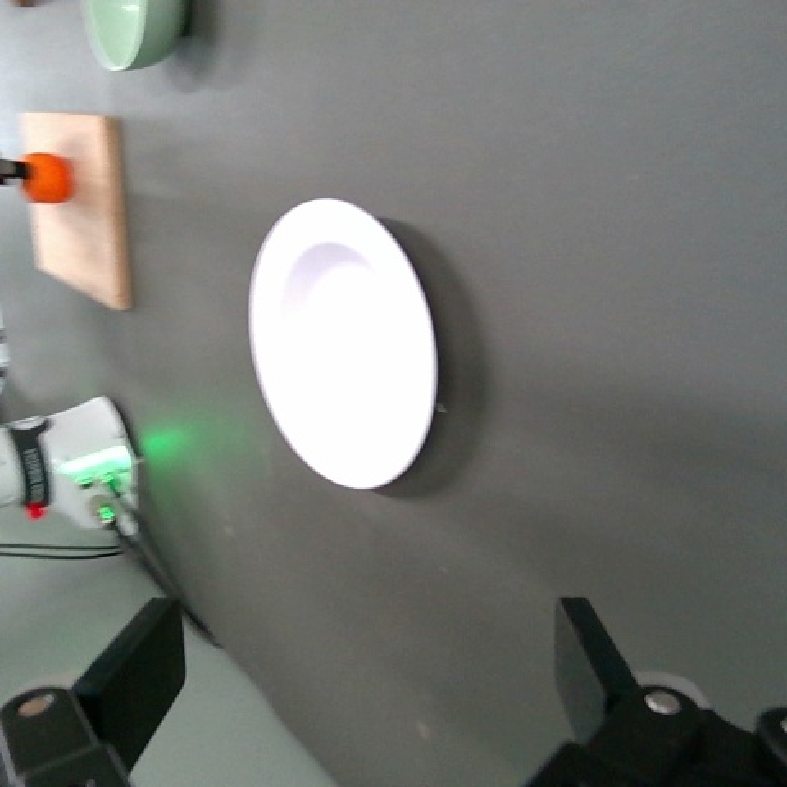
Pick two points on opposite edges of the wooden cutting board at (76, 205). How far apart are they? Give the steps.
Real span ≈ 23.5 cm
Edges: (69, 115), (84, 293)
Apparent span = √((84 − 69)² + (293 − 115)²) = 179 px
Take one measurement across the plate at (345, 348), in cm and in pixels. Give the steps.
Real span ≈ 21.4 cm
Edges: (307, 201), (379, 486)
Apparent span = √((379 − 307)² + (486 − 201)²) = 294 px
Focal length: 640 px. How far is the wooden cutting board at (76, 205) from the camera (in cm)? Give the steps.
Depth = focal length × real span ÷ apparent span = 640 × 23.5 ÷ 179 = 84.0 cm
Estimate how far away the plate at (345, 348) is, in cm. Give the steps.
Depth = focal length × real span ÷ apparent span = 640 × 21.4 ÷ 294 = 46.6 cm
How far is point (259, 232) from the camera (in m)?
0.576
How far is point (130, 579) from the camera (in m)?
0.945
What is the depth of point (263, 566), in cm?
69.7
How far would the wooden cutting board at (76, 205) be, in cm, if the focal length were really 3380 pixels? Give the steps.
Depth = focal length × real span ÷ apparent span = 3380 × 23.5 ÷ 179 = 443.7 cm
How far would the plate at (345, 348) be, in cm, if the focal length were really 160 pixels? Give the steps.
Depth = focal length × real span ÷ apparent span = 160 × 21.4 ÷ 294 = 11.6 cm
